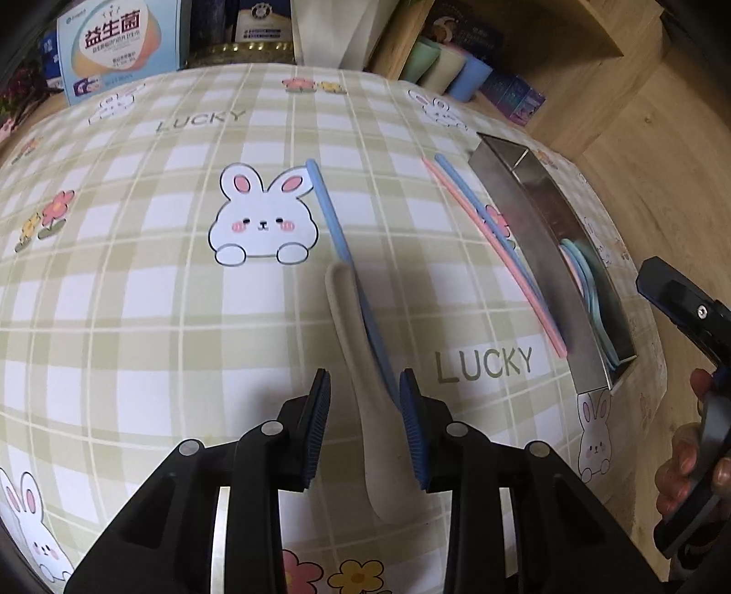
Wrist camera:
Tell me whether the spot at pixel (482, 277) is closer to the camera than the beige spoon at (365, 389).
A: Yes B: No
B
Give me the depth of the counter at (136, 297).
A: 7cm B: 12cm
B
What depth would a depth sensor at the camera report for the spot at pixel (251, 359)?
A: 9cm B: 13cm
B
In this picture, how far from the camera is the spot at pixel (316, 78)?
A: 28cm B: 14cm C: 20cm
A
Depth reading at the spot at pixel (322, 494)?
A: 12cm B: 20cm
A
